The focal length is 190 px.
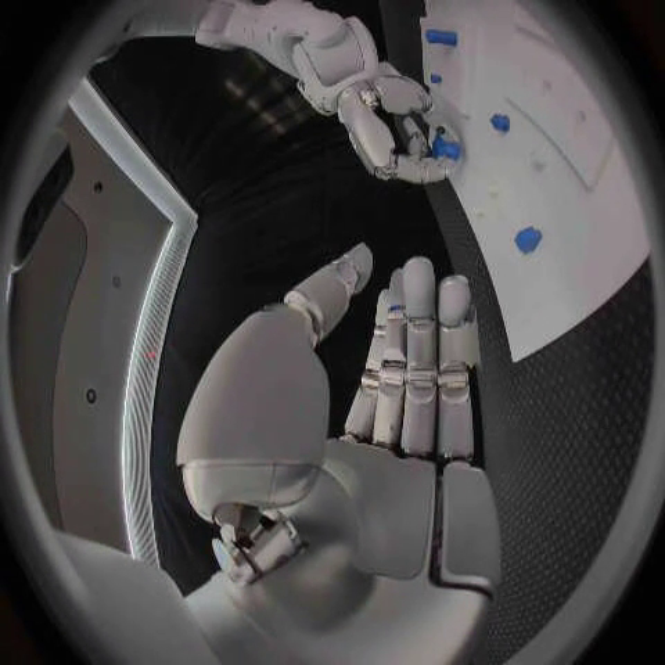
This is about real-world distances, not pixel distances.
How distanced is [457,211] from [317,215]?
0.782 meters

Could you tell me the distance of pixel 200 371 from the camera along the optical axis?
0.869m

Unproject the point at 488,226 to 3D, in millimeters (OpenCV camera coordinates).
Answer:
(197, -110, 182)

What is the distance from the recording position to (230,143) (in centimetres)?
95.3

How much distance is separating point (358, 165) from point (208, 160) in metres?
1.128

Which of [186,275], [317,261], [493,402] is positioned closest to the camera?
[493,402]

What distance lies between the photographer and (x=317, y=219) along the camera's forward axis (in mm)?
898

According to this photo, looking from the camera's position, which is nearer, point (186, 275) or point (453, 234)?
point (453, 234)

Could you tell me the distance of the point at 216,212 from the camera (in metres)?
1.310

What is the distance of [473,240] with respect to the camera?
0.232 metres

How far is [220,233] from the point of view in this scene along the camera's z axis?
1181 mm

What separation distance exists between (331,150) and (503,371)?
1.370m

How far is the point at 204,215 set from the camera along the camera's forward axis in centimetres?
139.0

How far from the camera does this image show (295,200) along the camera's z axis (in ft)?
3.290

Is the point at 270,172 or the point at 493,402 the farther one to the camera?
the point at 270,172

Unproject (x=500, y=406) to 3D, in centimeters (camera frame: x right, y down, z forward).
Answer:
(23.0, 8.3, 19.6)

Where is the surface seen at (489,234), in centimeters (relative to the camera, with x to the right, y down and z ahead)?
(19.8, -10.1, 18.3)

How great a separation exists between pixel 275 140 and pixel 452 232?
1.325 meters

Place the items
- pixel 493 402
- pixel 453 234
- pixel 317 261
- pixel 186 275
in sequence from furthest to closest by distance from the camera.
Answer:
pixel 186 275 → pixel 317 261 → pixel 453 234 → pixel 493 402

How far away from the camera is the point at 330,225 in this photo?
86.1 centimetres

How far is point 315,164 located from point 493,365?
1302mm

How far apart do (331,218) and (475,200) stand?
0.772 metres

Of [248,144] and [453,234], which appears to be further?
[248,144]
